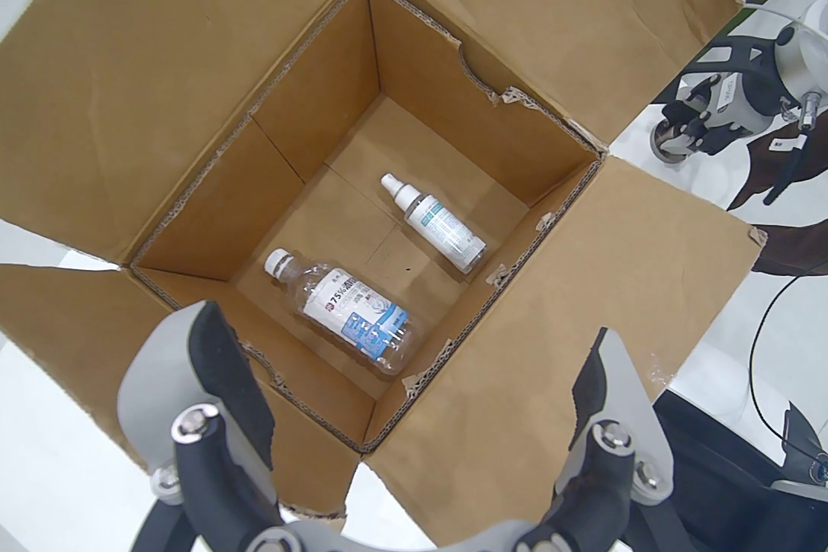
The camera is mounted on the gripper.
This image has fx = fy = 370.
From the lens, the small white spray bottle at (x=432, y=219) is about 38.8 cm away.
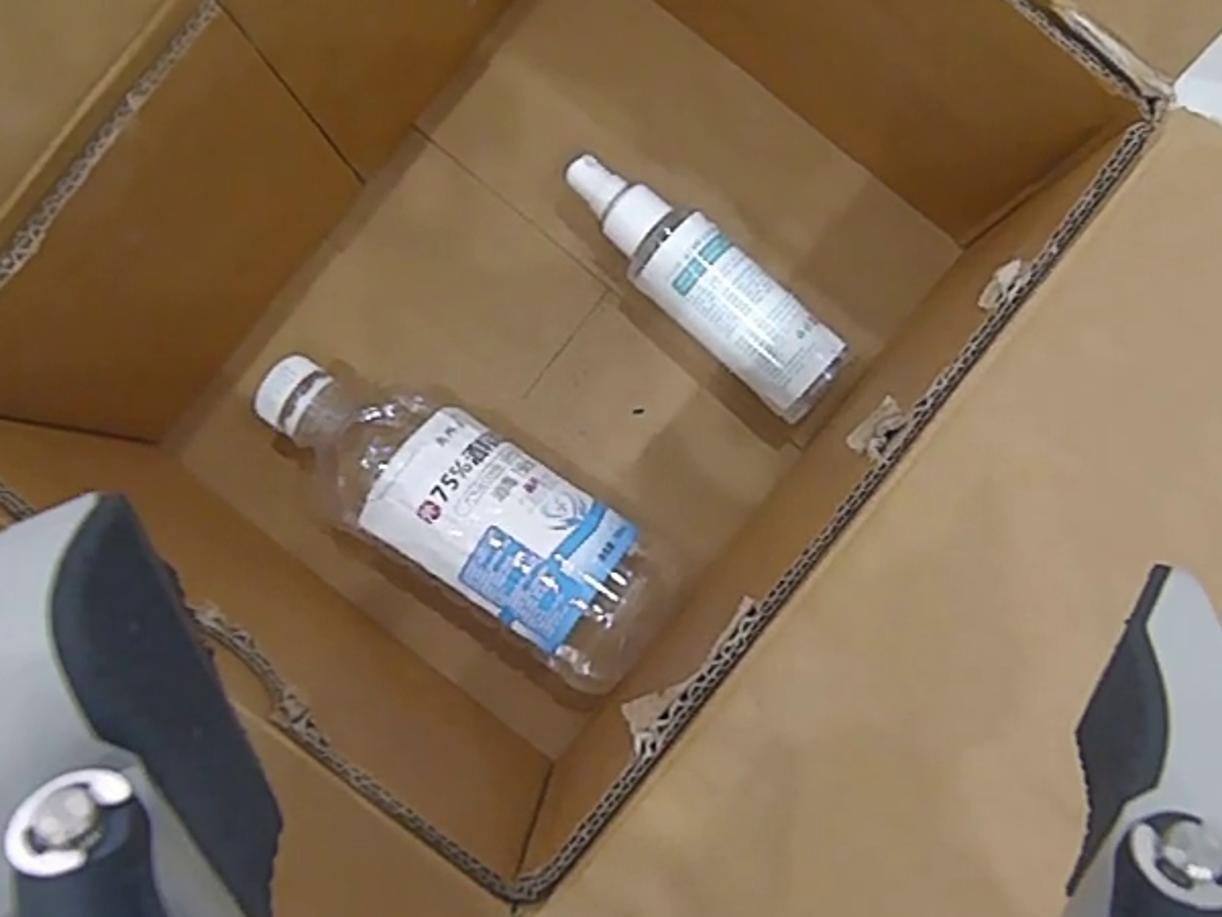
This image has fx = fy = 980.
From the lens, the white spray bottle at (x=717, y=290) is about 39.0 cm away.
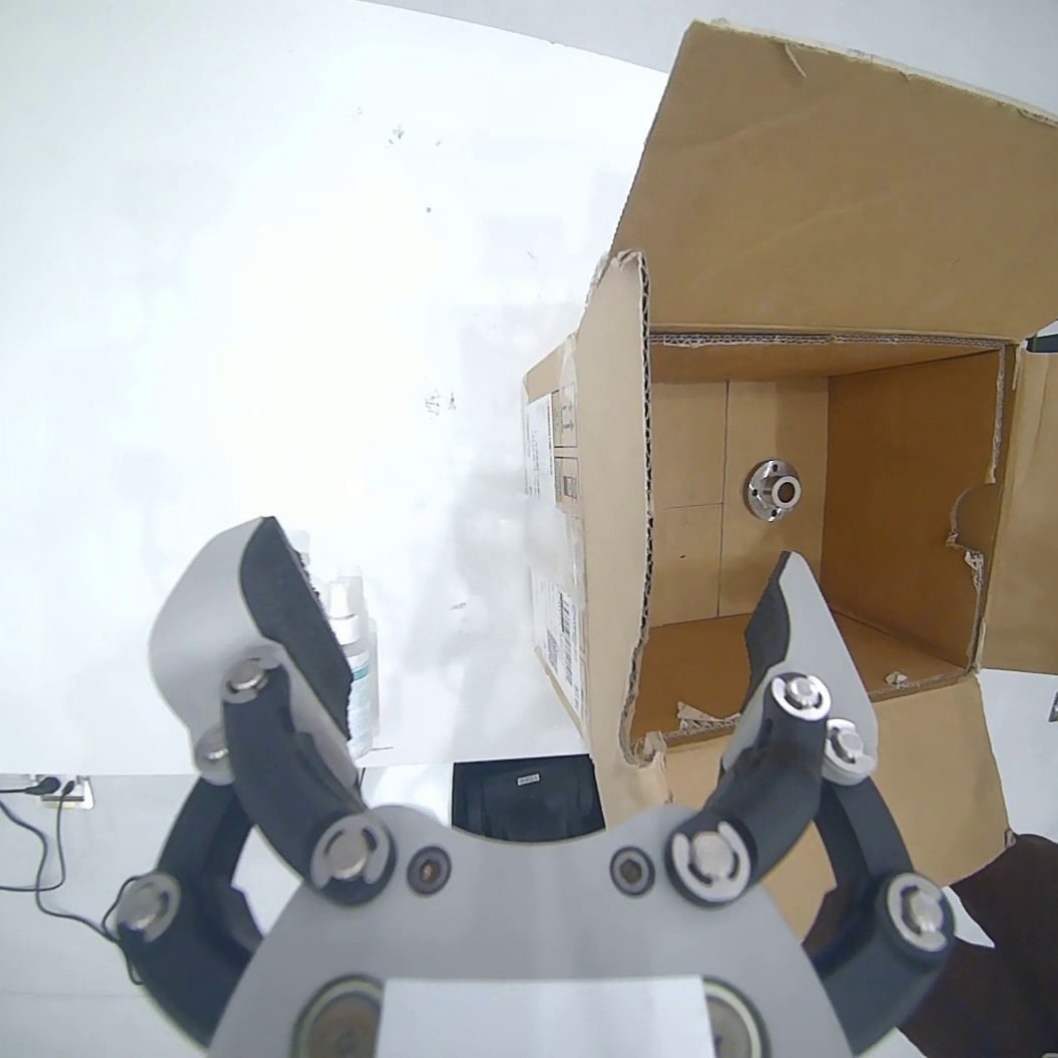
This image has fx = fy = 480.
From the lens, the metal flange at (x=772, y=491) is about 44.5 cm away.
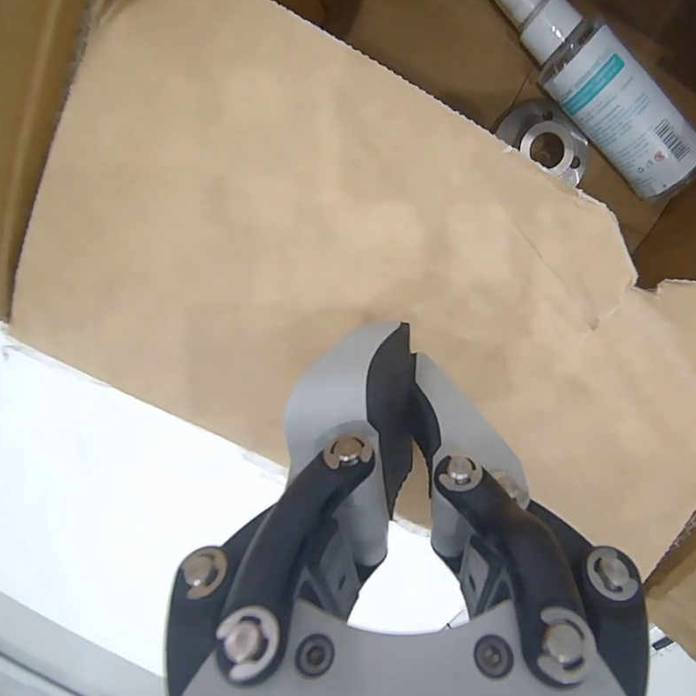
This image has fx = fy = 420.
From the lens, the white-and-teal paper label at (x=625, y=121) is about 20.1 cm away.
